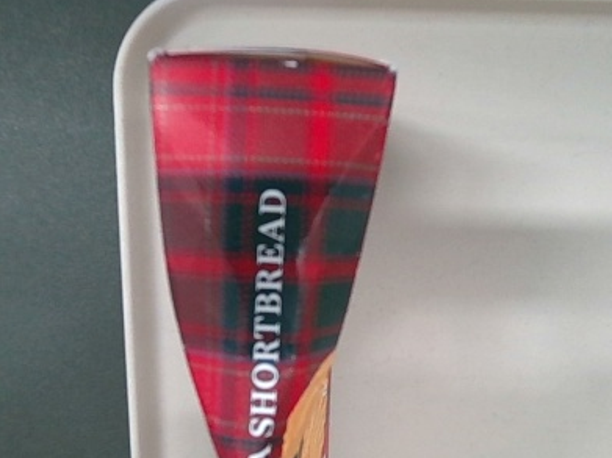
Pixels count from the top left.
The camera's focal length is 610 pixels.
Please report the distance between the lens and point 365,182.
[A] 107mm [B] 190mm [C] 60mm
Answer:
[A] 107mm
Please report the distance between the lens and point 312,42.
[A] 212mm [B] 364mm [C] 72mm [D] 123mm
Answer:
[A] 212mm
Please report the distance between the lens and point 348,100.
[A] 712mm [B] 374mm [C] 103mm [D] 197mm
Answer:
[C] 103mm
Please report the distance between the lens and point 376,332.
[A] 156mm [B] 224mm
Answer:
[B] 224mm
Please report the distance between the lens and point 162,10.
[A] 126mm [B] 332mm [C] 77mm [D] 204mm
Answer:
[D] 204mm
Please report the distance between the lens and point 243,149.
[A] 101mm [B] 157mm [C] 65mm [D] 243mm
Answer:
[A] 101mm
